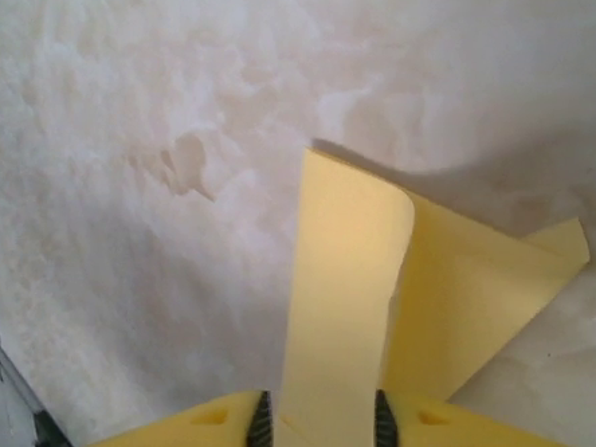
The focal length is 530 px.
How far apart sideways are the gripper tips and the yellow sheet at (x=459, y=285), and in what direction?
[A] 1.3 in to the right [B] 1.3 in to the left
A
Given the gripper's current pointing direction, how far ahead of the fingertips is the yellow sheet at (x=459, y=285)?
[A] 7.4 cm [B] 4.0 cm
B
